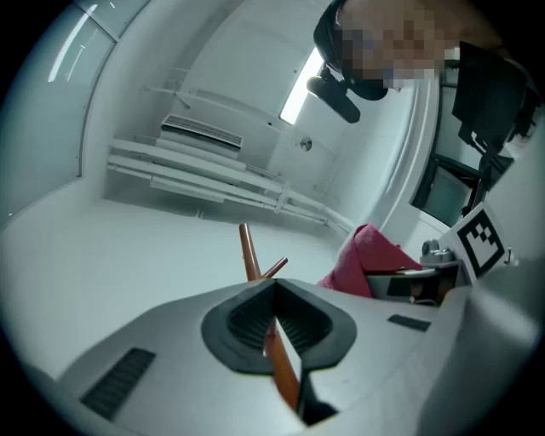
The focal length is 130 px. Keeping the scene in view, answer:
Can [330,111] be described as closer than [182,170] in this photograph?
No

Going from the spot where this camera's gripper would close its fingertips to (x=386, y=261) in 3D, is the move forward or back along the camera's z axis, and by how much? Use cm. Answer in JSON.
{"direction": "back", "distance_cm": 2.0}

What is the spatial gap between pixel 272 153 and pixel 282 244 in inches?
47.09

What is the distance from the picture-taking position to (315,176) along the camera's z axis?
2.039 metres

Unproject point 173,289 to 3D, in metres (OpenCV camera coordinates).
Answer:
(-0.496, 0.361, 0.505)

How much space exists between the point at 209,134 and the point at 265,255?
3.946 feet

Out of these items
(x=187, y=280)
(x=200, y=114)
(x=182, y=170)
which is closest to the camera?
(x=187, y=280)

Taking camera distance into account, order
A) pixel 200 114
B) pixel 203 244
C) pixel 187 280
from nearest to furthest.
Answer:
pixel 187 280, pixel 203 244, pixel 200 114

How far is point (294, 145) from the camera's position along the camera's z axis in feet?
5.481

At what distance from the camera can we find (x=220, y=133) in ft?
3.470

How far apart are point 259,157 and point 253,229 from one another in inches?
37.43

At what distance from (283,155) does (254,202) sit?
2.799ft

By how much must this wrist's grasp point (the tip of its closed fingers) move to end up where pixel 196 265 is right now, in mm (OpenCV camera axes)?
(-475, 237, 595)

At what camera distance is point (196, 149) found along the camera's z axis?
984mm

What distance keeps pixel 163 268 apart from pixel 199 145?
1.067 metres

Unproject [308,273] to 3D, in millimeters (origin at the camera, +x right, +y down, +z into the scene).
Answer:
(320, 482, 1046)

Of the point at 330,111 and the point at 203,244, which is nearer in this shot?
the point at 203,244

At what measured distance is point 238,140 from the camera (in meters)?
1.155

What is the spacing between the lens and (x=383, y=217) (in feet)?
4.249

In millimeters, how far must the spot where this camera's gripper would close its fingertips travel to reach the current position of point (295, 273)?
983

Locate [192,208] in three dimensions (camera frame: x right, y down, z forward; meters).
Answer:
(-0.850, -0.111, 1.258)

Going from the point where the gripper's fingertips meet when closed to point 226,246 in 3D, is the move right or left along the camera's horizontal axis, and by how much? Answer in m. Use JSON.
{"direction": "left", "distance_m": 0.370}

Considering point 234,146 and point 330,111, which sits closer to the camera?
point 234,146

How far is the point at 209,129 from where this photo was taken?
1008 mm

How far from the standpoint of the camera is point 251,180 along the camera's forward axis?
4.139ft

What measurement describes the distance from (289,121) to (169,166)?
4.037 feet

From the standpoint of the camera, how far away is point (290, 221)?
201.9 cm
